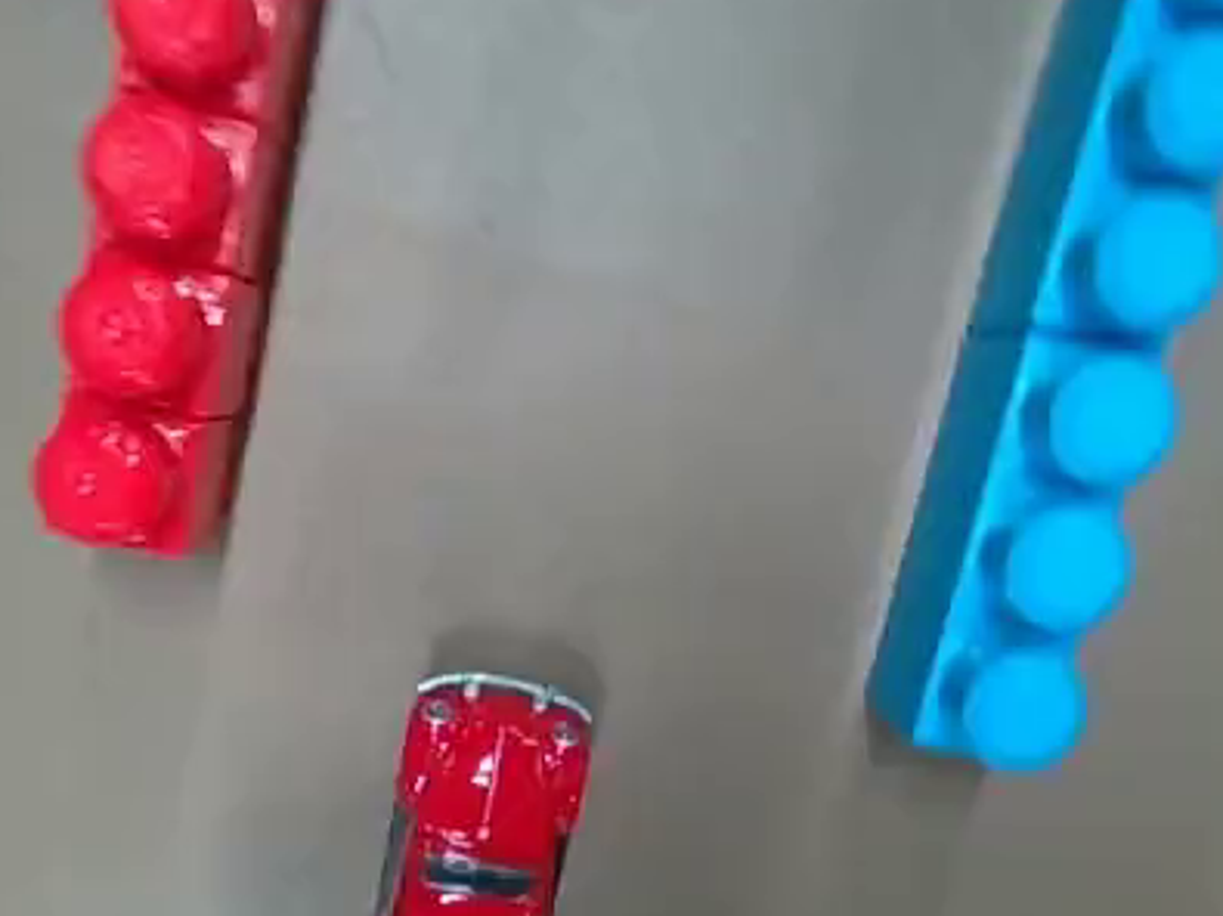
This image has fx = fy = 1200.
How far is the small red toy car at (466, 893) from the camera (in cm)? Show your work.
True span ≈ 4.2 cm
Endpoints: (383, 877), (553, 911)
Span in pixels = √((553 − 383)² + (911 − 877)²) = 173 px
Depth = focal length × true span / span in pixels = 1200 × 4.2 / 173 = 29.1 cm
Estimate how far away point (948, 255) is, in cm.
28.7
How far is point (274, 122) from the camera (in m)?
0.26
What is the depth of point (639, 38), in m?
0.28
